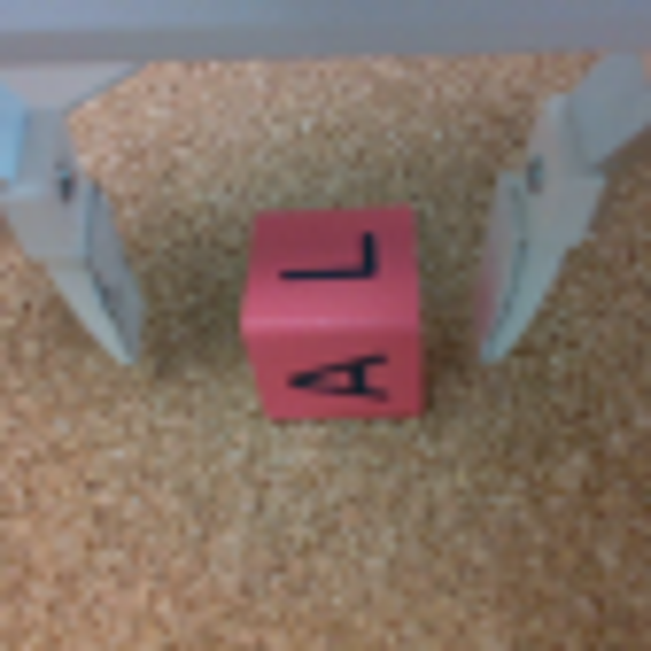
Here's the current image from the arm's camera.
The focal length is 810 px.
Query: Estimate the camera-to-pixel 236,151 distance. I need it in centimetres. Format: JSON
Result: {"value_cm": 24.5}
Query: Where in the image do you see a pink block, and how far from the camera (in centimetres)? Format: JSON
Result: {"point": [329, 313], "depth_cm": 17.0}
